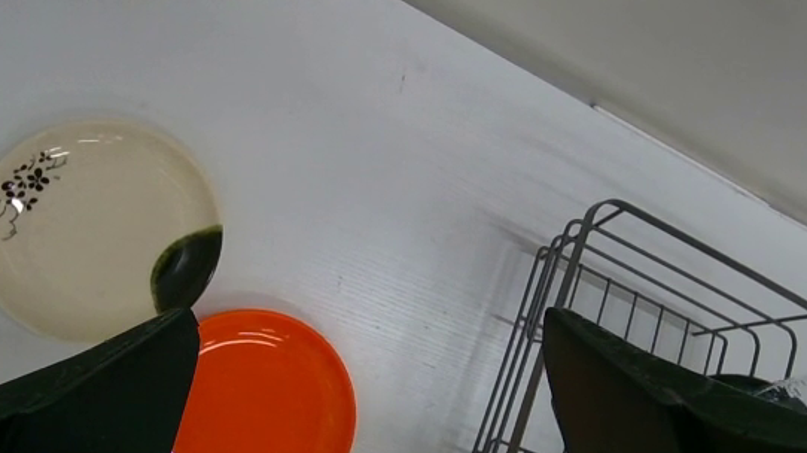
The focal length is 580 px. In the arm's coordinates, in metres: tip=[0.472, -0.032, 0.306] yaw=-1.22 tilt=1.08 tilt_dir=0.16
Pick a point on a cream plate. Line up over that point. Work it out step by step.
Cream plate: at (97, 227)
Spot straight below the gripper: (252, 340)
Gap right in the picture ≈ -0.105 m
Gap up in the picture ≈ 0.076 m
Picture right, in the arm's axes = (cos(yaw), sin(yaw)) = (cos(-1.22), sin(-1.22)) = (0.344, -0.939)
Picture up, in the arm's axes = (-sin(yaw), cos(yaw)) = (0.939, 0.344)
Move = gap right × picture right + gap up × picture up = -0.105 × (0.344, -0.939) + 0.076 × (0.939, 0.344) = (0.035, 0.125) m
New position = tip + move = (0.472, -0.032) + (0.035, 0.125) = (0.507, 0.093) m
Length of the move = √(0.035² + 0.125²) = 0.130 m
Lined up to begin with (within 0.02 m)? 0.130 ≥ 0.02, so no
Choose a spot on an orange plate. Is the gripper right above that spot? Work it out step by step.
Orange plate: at (267, 431)
Spot straight below the gripper: (252, 340)
Gap right in the picture ≈ 0.012 m
Gap up in the picture ≈ -0.063 m
Picture right, in the arm's axes = (cos(yaw), sin(yaw)) = (cos(-1.22), sin(-1.22)) = (0.344, -0.939)
Picture up, in the arm's axes = (-sin(yaw), cos(yaw)) = (0.939, 0.344)
Move = gap right × picture right + gap up × picture up = 0.012 × (0.344, -0.939) + (-0.063) × (0.939, 0.344) = (-0.055, -0.033) m
New position = tip + move = (0.472, -0.032) + (-0.055, -0.033) = (0.417, -0.065) m
Length of the move = √((-0.055)² + (-0.033)²) = 0.064 m
Lined up (within 0.02 m)? 0.064 ≥ 0.02, so no
